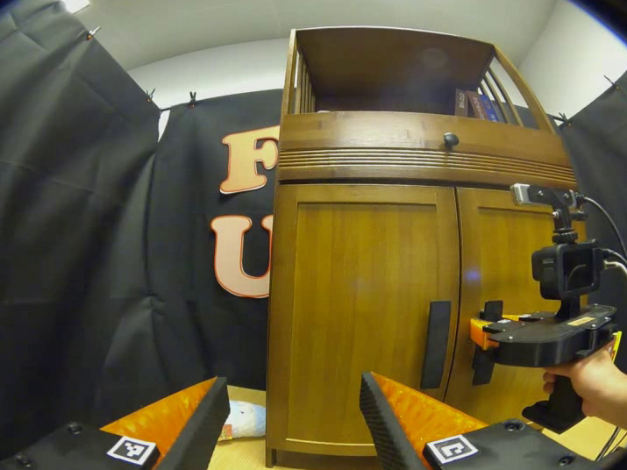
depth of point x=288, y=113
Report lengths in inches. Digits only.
19.6
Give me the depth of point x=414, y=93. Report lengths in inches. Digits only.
31.5
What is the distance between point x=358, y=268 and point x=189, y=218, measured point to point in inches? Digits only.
32.9
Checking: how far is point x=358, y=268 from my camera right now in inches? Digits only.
16.0
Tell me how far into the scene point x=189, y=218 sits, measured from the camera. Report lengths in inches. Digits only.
40.3
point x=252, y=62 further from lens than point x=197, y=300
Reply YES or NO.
YES
